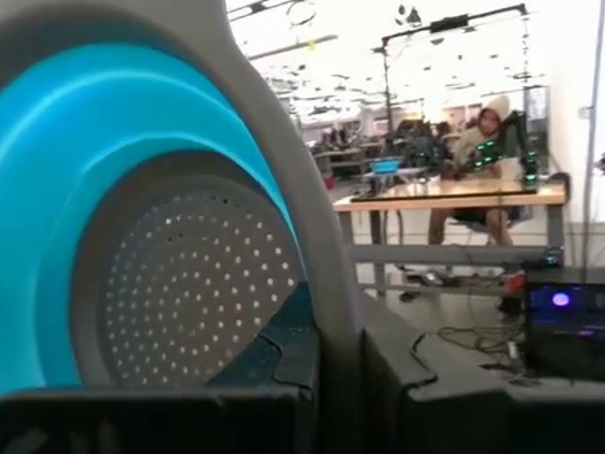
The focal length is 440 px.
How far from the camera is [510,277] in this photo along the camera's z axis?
2.505 m

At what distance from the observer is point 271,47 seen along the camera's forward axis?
13.523 ft

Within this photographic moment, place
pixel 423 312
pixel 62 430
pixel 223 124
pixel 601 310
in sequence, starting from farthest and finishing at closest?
pixel 423 312, pixel 601 310, pixel 223 124, pixel 62 430

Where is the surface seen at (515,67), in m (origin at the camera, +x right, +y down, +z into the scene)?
(1.725, -1.291, 3.578)

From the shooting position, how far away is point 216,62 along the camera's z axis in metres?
0.095

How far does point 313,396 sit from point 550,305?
241.7cm

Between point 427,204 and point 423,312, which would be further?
point 423,312

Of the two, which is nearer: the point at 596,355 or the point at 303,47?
the point at 596,355

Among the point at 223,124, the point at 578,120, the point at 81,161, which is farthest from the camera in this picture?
the point at 578,120

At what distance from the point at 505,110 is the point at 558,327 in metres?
1.430

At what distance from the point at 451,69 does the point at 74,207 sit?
4.019m

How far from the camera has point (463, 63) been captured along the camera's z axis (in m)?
3.698

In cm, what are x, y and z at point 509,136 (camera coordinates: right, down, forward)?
(127.0, -56.0, 272.8)

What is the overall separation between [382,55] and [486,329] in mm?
2500

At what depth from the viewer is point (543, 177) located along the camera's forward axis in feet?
8.410

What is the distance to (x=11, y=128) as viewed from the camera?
15.6 centimetres

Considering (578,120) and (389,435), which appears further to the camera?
(578,120)

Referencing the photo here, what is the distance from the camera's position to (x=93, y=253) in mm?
185

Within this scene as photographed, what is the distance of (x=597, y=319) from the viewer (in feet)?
6.745

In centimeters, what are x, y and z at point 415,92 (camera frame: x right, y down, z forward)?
(97.5, -117.5, 381.6)

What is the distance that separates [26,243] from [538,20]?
4.321 metres

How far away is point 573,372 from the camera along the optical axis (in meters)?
2.125

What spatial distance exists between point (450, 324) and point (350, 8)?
2.832m
